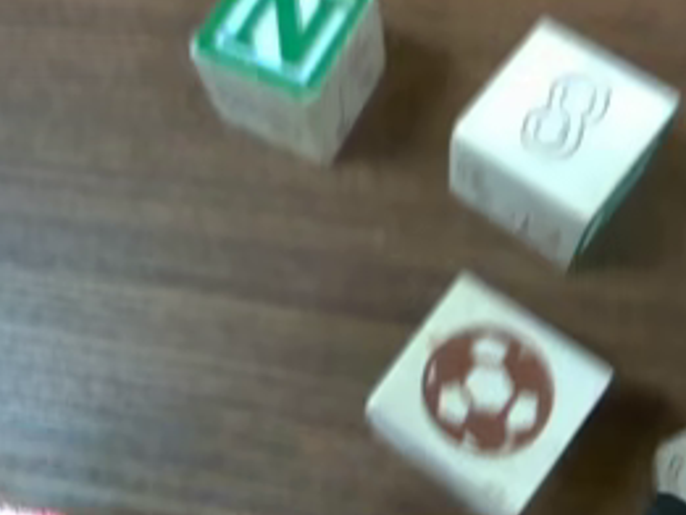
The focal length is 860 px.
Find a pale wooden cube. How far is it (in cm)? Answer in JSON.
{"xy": [492, 384], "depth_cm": 14.1}
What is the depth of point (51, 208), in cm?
20.0
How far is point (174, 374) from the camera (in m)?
0.181
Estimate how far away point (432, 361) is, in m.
0.144
